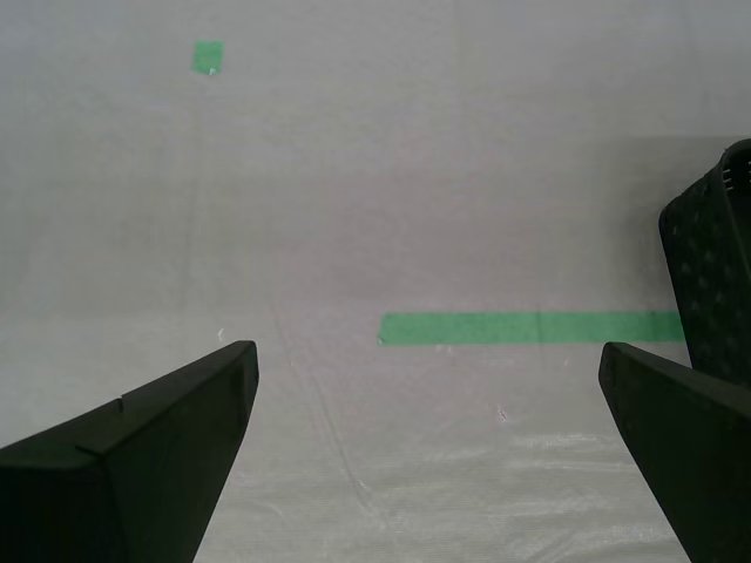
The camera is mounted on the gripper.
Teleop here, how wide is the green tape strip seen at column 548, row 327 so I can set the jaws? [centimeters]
1.7
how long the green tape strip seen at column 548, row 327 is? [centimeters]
18.4
